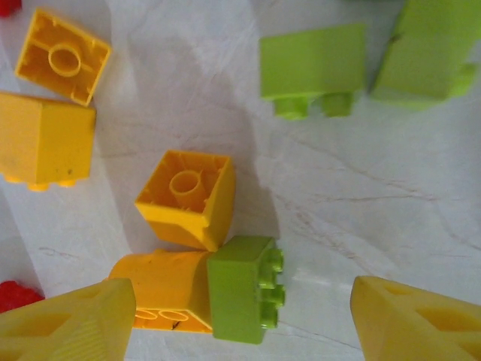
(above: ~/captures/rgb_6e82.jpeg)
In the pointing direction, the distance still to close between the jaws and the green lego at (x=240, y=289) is 1.0 cm.
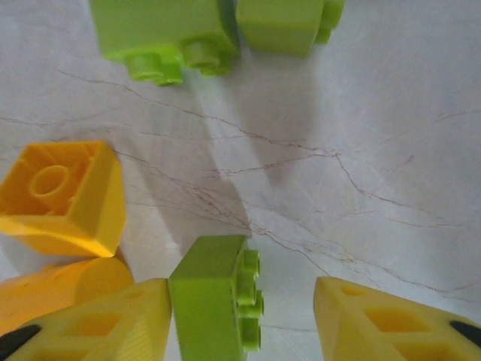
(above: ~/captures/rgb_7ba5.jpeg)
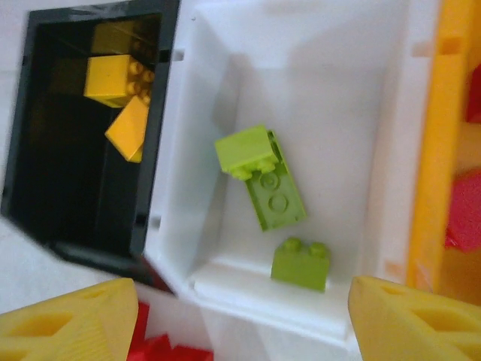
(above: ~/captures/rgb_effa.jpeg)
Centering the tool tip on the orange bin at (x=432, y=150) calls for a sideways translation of 7.4 cm right.
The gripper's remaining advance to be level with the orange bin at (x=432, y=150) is 3.9 cm.
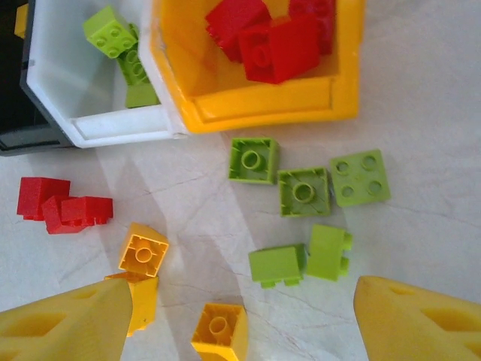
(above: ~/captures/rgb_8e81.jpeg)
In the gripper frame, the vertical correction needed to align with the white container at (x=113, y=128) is 0.4 cm up.
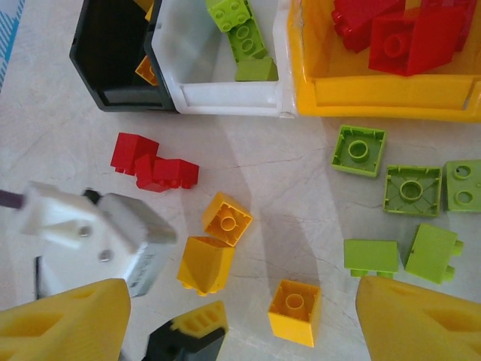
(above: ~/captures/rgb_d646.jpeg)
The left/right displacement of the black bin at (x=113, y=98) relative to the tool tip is 14.2 cm left.
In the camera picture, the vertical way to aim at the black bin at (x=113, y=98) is up.
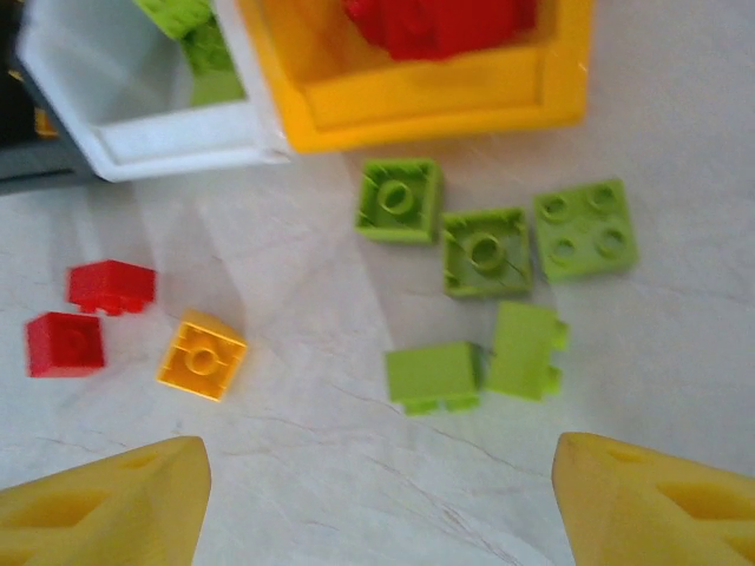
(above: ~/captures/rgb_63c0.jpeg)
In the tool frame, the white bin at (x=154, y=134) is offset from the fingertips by 10.9 cm left, 3.9 cm up and 16.7 cm forward.
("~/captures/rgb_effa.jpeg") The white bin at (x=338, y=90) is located 16.0 cm from the end effector's fingertips.
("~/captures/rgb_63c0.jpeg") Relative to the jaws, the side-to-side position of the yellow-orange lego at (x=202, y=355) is 8.3 cm left.
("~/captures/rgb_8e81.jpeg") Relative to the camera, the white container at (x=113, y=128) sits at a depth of 24.6 cm.
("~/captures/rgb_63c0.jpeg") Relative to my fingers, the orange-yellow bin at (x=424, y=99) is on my right.
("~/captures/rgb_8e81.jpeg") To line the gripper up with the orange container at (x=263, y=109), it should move 1.5 cm right and 2.9 cm up.
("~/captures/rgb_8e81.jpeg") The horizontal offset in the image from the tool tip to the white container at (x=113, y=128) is 10.5 cm left.
